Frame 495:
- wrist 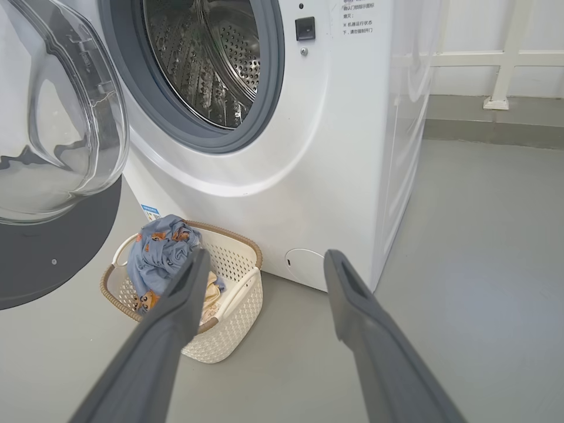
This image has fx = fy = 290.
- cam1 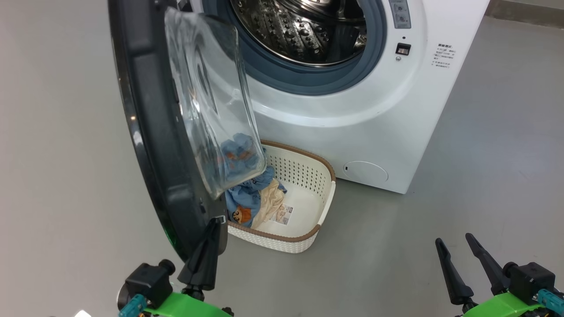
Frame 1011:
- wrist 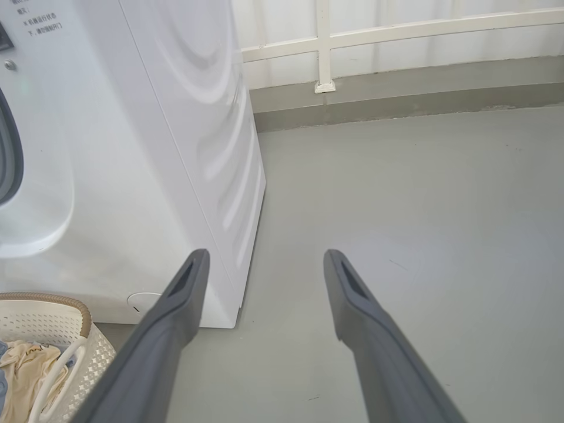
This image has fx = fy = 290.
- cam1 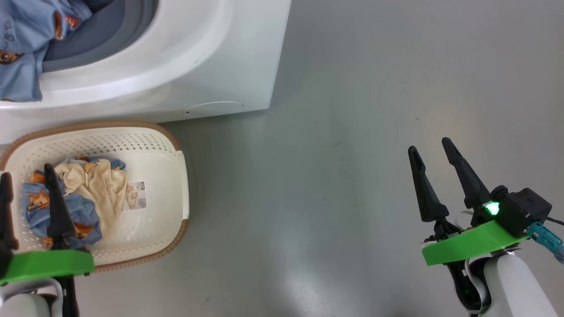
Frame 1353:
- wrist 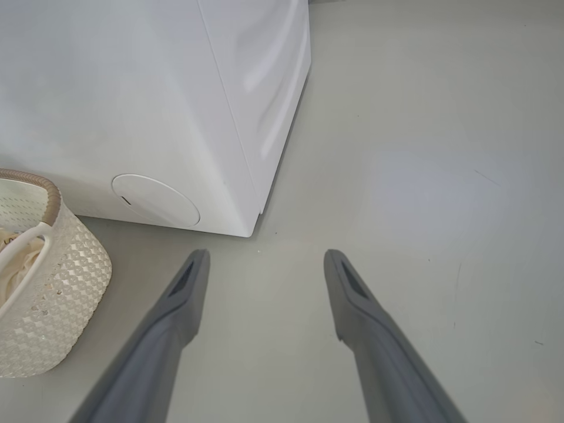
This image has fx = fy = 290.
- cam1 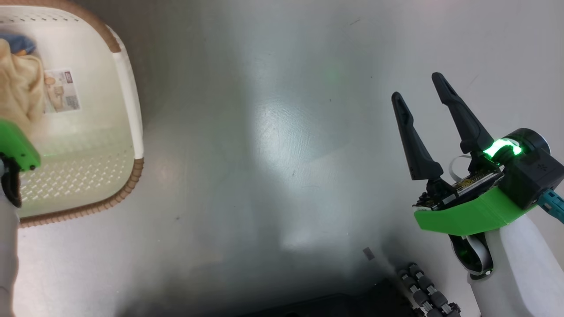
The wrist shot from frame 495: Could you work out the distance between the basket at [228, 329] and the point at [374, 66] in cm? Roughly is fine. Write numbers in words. forty centimetres
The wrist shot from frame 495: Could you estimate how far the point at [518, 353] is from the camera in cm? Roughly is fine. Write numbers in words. forty-four centimetres
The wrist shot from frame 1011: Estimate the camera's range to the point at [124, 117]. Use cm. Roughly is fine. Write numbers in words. twenty-one centimetres
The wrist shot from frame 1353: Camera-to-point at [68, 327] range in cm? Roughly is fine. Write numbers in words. twenty-nine centimetres
